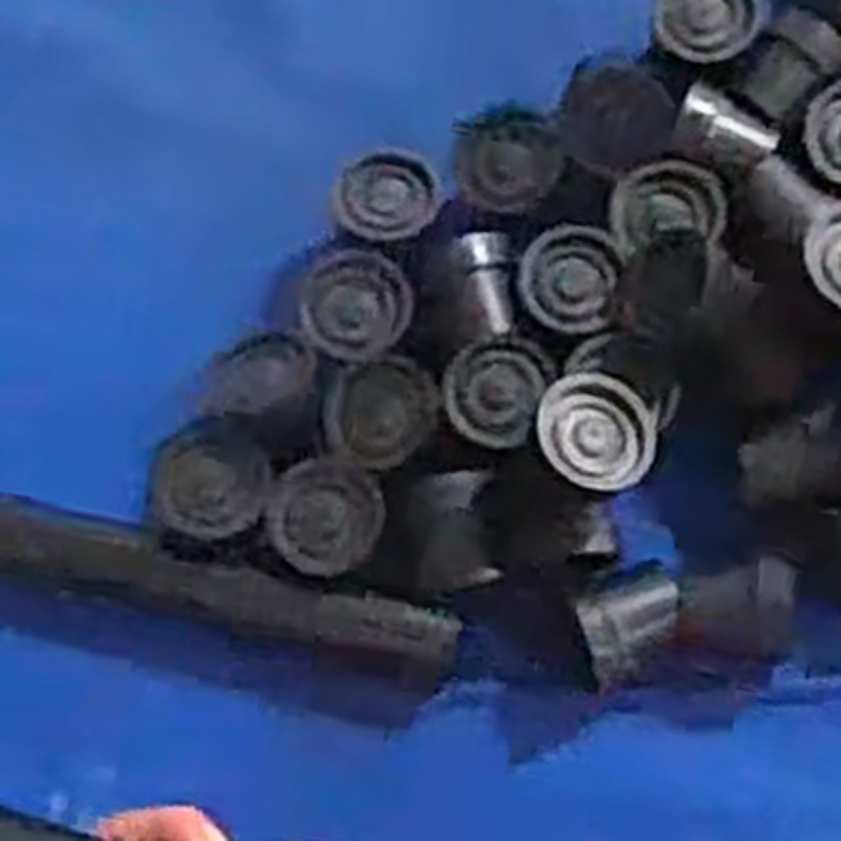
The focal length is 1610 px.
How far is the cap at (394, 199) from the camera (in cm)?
52.4
